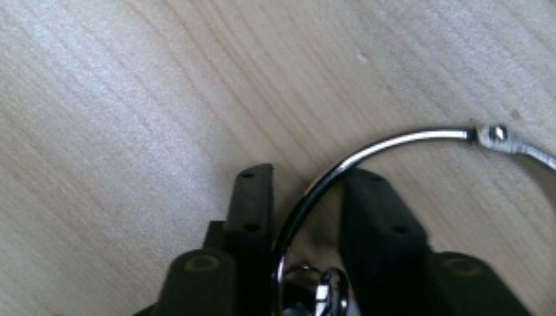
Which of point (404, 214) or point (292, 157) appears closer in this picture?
point (404, 214)

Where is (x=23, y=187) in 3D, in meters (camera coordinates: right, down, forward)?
(-0.068, 0.008, 0.108)

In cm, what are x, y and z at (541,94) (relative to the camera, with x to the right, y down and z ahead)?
(6.6, -1.6, 10.5)

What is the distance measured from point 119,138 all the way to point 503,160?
0.327 feet

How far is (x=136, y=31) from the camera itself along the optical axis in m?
0.101

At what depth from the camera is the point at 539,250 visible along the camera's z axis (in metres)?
0.113

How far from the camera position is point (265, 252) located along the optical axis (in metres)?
0.070

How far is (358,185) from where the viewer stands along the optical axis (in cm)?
9.0

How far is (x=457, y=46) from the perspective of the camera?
0.335ft

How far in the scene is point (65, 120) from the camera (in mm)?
105

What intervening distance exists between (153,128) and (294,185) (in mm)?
39

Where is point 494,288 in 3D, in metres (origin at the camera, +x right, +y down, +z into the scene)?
(0.033, 0.020, 0.062)

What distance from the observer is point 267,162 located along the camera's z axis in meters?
0.108

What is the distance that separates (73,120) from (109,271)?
0.139ft

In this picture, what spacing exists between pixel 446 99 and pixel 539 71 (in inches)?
0.92

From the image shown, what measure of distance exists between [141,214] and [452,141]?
84 mm

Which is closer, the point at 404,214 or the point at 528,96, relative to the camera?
the point at 404,214

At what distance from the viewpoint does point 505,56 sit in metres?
0.103

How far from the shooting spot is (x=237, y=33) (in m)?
0.101

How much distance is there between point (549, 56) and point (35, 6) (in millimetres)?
124

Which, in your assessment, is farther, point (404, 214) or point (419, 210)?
point (419, 210)
